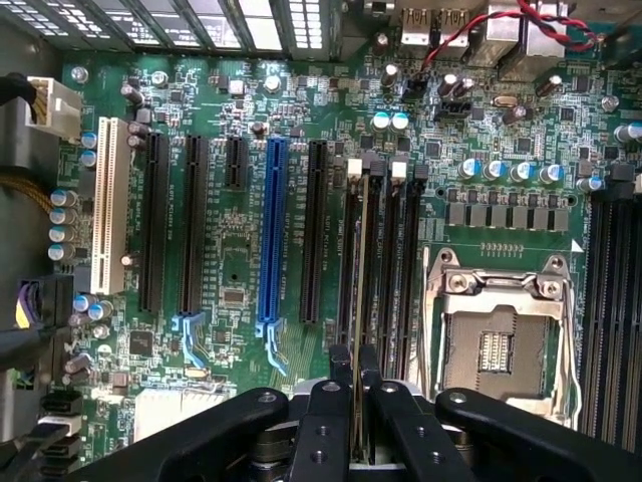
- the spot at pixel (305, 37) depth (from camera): 178 millimetres
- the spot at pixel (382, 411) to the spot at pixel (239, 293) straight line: 119 millimetres
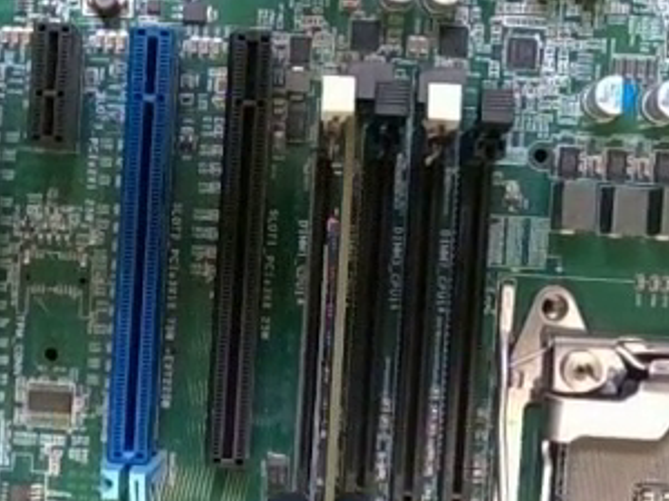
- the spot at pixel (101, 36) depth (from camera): 186 millimetres
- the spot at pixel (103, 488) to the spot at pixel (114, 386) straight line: 21 millimetres
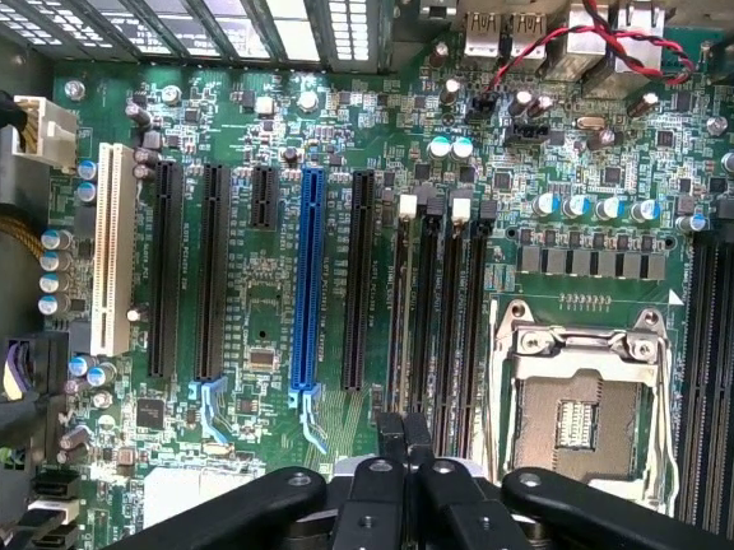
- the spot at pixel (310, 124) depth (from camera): 212 millimetres
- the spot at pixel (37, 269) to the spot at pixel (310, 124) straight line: 133 millimetres
